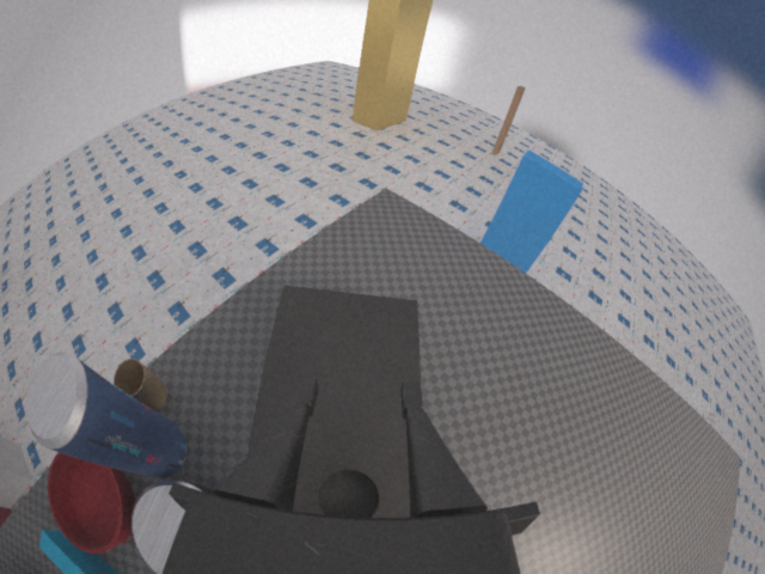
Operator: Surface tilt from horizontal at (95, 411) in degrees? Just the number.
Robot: 90
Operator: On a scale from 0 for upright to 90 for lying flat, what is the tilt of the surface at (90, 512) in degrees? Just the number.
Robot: 90
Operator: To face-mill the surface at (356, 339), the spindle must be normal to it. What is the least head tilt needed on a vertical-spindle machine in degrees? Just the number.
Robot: 0
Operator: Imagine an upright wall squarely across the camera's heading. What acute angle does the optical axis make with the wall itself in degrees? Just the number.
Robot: 38
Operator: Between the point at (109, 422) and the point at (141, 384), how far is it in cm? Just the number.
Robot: 13
